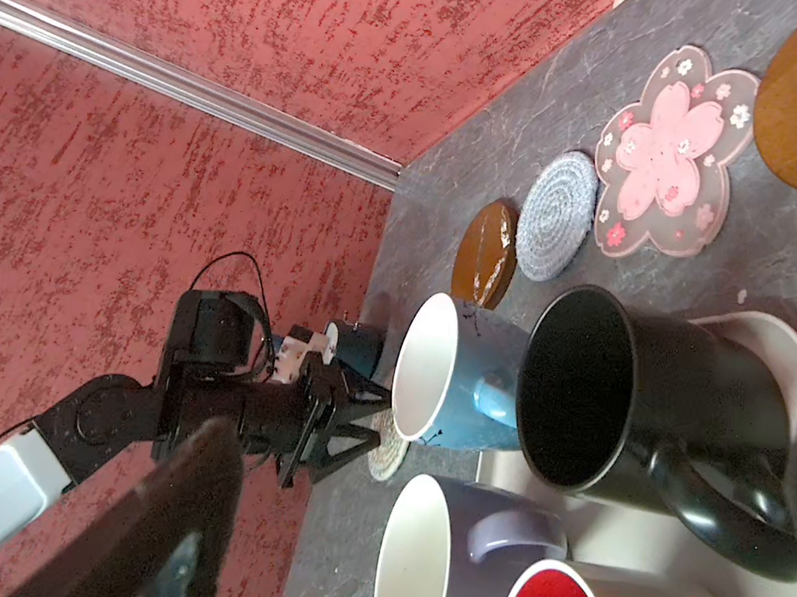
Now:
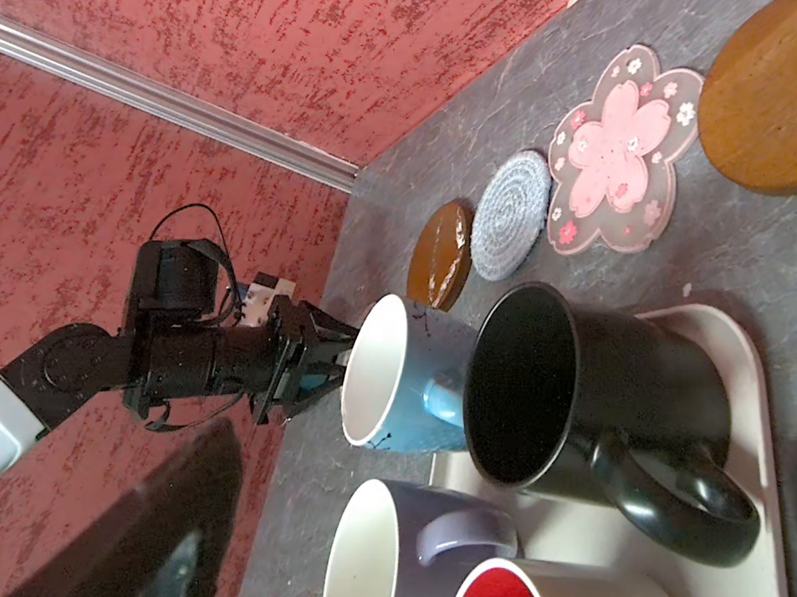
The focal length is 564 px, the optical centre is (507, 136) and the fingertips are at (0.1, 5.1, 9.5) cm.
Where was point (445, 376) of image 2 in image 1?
[494, 376]
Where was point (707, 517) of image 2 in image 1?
[767, 530]
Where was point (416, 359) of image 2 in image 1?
[467, 357]
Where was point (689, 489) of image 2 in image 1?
[747, 500]
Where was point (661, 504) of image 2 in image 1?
[721, 514]
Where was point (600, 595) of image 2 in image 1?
out of view
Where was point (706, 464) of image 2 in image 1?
[765, 475]
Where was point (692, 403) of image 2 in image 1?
[749, 413]
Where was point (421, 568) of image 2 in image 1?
[471, 565]
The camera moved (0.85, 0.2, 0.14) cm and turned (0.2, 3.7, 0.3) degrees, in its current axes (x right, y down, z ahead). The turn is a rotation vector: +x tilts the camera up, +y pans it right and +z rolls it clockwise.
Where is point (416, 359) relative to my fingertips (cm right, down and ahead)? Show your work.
In image 1: (467, 357)
Lens distortion: small
With the camera's turn undone = (467, 357) rotated by (-0.2, -3.7, -0.3) degrees = (431, 361)
Shift in x = 431 - 416 = 15 px
Pixels from centre = 431 - 507 = -76 px
Depth = (focal length * move right - pixels from centre * move ahead) / shift = (564 * 0.85 - (-76) * 0.14) / 15 = (479.4 - (-10.64)) / 15 = 490.04 / 15 = 32.7 cm
Right of the camera ~ -5.2 cm
Down from the camera ~ 12.1 cm
From the fingertips = (right, down, depth) - fingertips = (-5.2, 12.1, 32.7) - (0.1, 5.1, 9.5) = (-5.3, 7.0, 23.2) cm
Between the fingers? no
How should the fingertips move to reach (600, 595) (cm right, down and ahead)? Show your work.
In image 1: out of view, so can't triangulate
Depth by eye ~ 22.6 cm
Right of the camera ~ 3.7 cm
Down from the camera ~ 17.2 cm
From the fingertips = (right, down, depth) - fingertips = (3.7, 17.2, 22.6) - (0.1, 5.1, 9.5) = (3.6, 12.1, 13.1) cm
Between the fingers? no
